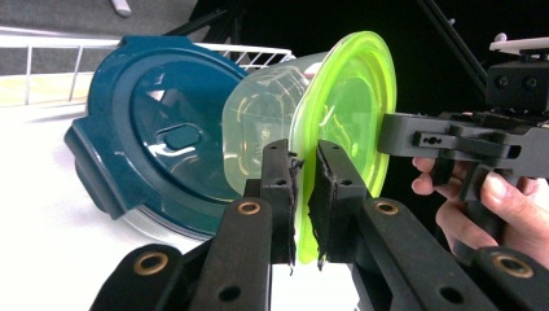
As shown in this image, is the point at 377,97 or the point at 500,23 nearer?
the point at 377,97

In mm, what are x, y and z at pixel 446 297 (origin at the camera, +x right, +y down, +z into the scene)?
(28, 23, 45)

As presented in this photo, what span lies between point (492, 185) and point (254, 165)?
0.484ft

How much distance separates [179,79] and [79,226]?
0.109 meters

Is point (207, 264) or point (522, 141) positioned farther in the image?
point (522, 141)

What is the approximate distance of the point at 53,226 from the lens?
0.159 m

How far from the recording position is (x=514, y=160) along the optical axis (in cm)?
16.0

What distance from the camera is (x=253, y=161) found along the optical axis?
0.535ft

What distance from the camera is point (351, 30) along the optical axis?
1.150m

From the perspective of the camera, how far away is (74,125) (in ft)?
0.424

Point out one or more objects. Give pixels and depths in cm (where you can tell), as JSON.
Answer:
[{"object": "white wire basket rail", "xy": [253, 52]}, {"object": "dark teal lid", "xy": [168, 136], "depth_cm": 15.9}, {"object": "green lid", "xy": [343, 103], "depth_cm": 15.4}]

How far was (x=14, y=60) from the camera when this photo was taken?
1.078m

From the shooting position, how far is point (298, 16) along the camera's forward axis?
1.262 metres

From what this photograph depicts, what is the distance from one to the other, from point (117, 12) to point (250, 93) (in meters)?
1.629

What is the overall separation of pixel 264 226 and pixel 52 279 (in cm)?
15.1

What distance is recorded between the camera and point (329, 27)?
3.936 feet

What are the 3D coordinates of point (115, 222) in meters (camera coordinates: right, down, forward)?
(-0.102, 0.043, 0.180)

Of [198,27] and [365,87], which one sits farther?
[198,27]
